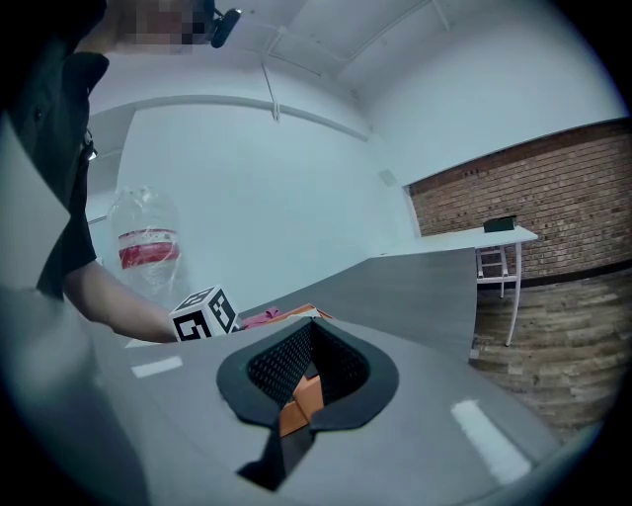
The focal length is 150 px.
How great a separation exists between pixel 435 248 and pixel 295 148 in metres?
1.166

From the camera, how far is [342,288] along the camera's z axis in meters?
0.688

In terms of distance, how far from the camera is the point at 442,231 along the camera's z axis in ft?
4.321

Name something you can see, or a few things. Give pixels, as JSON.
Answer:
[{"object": "large water bottle", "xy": [146, 247]}]

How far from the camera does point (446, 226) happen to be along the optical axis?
127.5 centimetres

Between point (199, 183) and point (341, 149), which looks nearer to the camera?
point (199, 183)

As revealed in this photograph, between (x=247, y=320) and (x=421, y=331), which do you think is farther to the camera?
(x=247, y=320)

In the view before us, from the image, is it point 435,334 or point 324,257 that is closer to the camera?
point 435,334

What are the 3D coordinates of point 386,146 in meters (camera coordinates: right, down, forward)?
(0.800, -1.142, 1.452)

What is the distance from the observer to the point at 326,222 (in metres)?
0.993

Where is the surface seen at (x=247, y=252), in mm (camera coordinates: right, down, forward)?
(-348, 35, 704)

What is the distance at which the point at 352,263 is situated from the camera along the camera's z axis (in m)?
1.078

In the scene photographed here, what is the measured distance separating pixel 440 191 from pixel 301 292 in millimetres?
1659

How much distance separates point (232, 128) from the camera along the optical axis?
0.702 m

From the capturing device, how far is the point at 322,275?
929mm

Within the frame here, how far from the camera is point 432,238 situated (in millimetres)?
1165

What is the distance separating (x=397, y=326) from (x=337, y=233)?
781 mm

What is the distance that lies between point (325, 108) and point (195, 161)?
123.4cm
